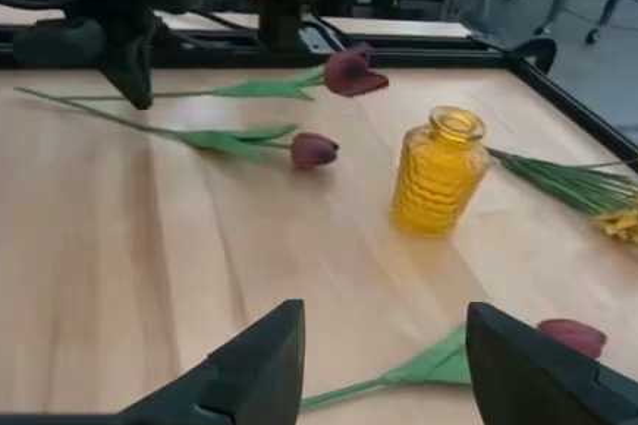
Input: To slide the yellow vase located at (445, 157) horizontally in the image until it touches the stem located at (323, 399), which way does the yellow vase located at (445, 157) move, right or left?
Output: left
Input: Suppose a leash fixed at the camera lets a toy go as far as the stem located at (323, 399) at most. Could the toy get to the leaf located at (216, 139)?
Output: no
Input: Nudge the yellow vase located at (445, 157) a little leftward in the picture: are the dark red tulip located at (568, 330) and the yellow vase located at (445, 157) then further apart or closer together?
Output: further apart
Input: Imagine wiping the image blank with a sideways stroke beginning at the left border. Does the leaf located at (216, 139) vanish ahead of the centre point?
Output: yes
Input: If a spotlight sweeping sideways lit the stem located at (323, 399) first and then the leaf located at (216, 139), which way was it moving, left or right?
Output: left
